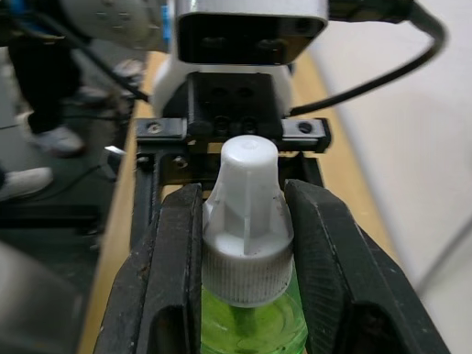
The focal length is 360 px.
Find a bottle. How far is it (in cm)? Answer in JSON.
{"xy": [254, 326], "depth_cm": 10.0}
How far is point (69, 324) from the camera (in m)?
0.39
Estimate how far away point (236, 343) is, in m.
0.10
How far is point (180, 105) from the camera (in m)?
0.15
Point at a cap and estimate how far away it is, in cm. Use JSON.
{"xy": [247, 232], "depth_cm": 8.7}
